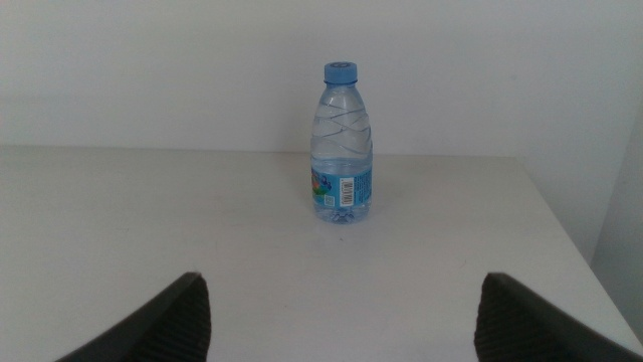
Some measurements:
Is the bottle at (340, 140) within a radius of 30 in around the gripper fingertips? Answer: yep
